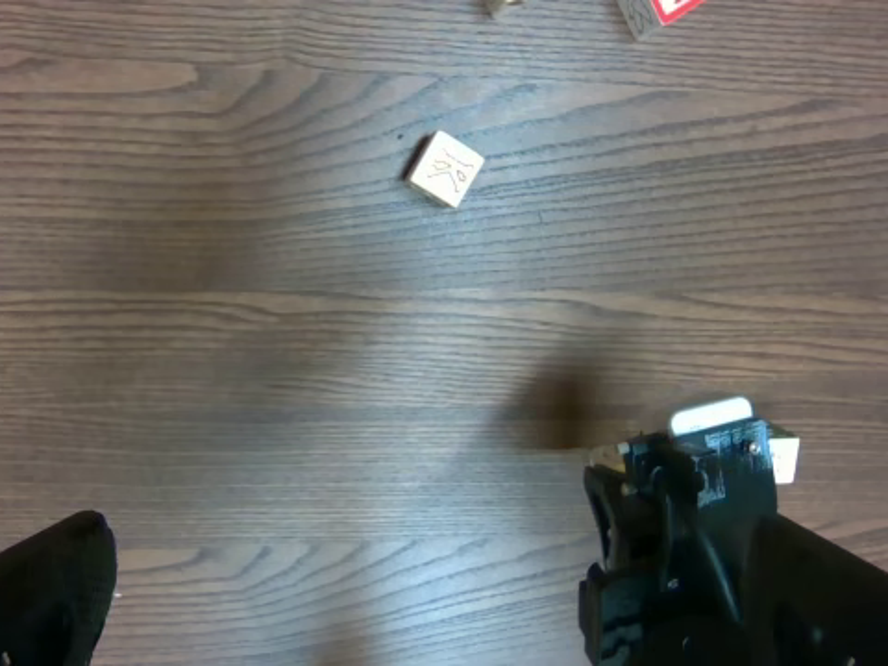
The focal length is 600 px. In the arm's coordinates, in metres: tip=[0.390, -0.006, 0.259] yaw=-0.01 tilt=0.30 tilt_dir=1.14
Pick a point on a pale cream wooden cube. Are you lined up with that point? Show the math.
Pale cream wooden cube: pixel (448, 163)
Going straight down, the gripper lands at: (361, 308)
Gap right in the image ≈ 0.045 m
Gap up in the image ≈ 0.080 m
Image right, in the arm's axes = (cos(yaw), sin(yaw)) = (cos(-0.01), sin(-0.01)) = (1.000, -0.010)
Image up, in the arm's axes = (-sin(yaw), cos(yaw)) = (0.010, 1.000)
Move = gap right × image right + gap up × image up = 0.045 × (1.000, -0.010) + 0.080 × (0.010, 1.000) = (0.046, 0.080) m
Goal = tip + move = (0.390, -0.006) + (0.046, 0.080) = (0.436, 0.074) m
Distance to move = √(0.046² + 0.080²) = 0.092 m
Lined up (within 0.02 m)? 0.092 ≥ 0.02, so no
